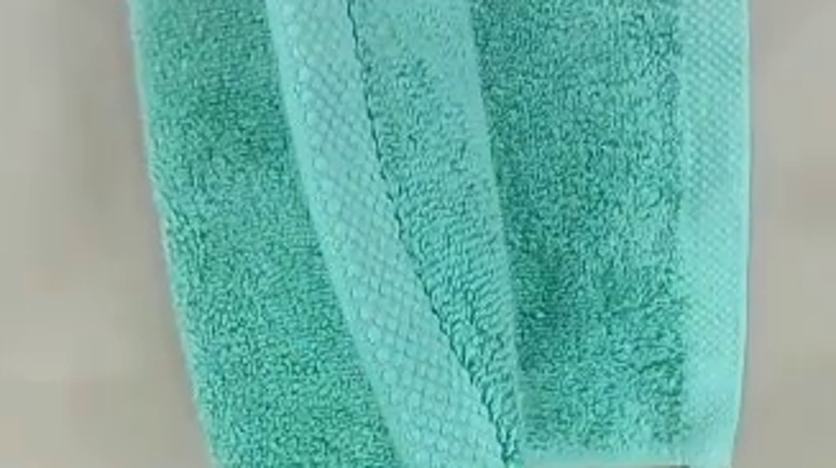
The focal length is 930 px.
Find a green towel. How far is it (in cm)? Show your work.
Position in the image: (535, 193)
Edges: (152, 167), (745, 167)
Size in pixels = 745 - 152 = 593 px
Physical size ≈ 16.7 cm
Depth = focal length * physical size / size in pixels = 930 * 16.7 / 593 = 26.2 cm
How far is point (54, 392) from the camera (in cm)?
27.6
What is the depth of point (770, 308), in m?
0.264
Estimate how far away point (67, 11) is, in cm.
23.5
